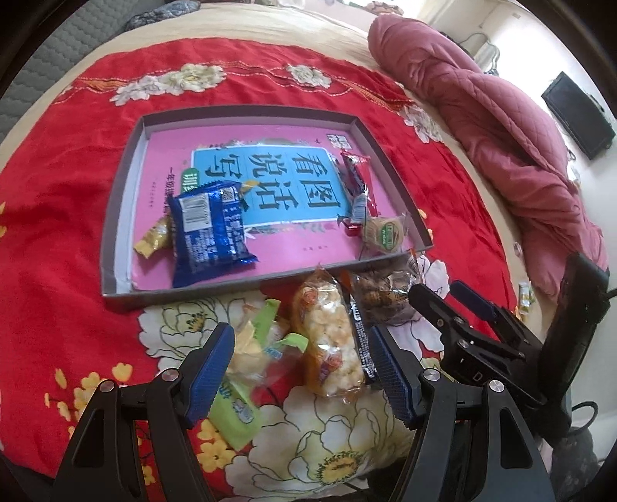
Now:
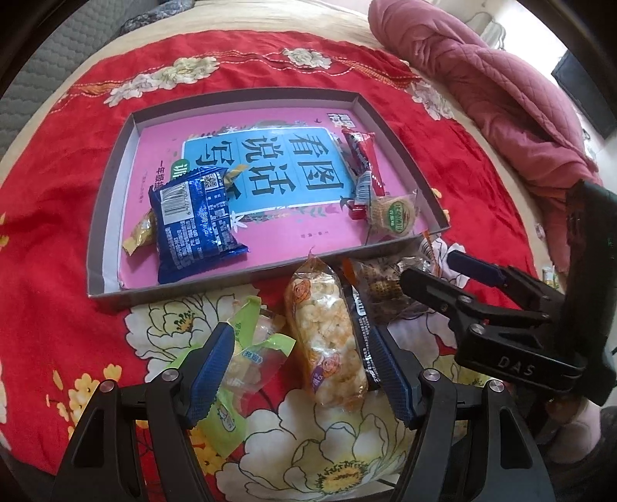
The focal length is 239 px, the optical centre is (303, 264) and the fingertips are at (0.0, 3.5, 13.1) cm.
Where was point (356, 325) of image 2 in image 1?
[354, 328]
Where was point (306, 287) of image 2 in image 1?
[315, 294]
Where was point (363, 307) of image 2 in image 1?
[358, 313]
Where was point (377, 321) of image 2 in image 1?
[371, 325]
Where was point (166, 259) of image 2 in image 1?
[183, 264]
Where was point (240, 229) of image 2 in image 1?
[249, 240]
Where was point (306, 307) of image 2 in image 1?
[314, 312]
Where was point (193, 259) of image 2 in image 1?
[209, 265]
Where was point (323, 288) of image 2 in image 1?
[328, 296]
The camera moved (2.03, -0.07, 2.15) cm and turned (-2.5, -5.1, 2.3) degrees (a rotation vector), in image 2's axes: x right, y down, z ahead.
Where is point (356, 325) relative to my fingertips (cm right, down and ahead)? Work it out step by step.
Match in image 1: (354, 328)
Lens distortion: small
Without the rotation = (354, 328) rotated by (2.5, 5.1, -2.3) degrees = (378, 316)
Shift in x = 378 − 356 = 22 px
Pixels from centre = 378 − 303 = 75 px
Depth = (focal length × move right − pixels from centre × move ahead) / shift = (239 × 2.03 − 75 × 2.15) / 22 = (485.17 − 161.25) / 22 = 323.92 / 22 = 14.7 cm
Right of the camera ≈ 3.4 cm
Down from the camera ≈ 3.9 cm
From the fingertips = (right, down, depth) − fingertips = (3.4, 3.9, 14.7) − (0.0, 3.5, 13.1) = (3.4, 0.4, 1.6) cm
If I closed now, would that point be between the fingertips? maybe
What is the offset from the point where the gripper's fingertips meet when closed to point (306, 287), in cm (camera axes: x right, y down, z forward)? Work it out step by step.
Match in image 1: (315, 294)
Lens distortion: small
Without the rotation = (315, 294) rotated by (2.5, 5.1, -2.3) degrees = (337, 283)
Shift in x = 337 − 306 = 31 px
Pixels from centre = 337 − 303 = 34 px
Depth = (focal length × move right − pixels from centre × move ahead) / shift = (239 × 2.03 − 34 × 2.15) / 31 = (485.17 − 73.1) / 31 = 412.07 / 31 = 13.3 cm
Right of the camera = (x − centre x) × depth / focal length = (306 − 303) × 13.3 / 239 = 0.2 cm
Down from the camera = (y − centre y) × depth / focal length = (287 − 264) × 13.3 / 239 = 1.3 cm
From the fingertips = (right, down, depth) − fingertips = (0.2, 1.3, 13.3) − (0.0, 3.5, 13.1) = (0.2, -2.2, 0.2) cm
If I closed now, would that point be between the fingertips? no
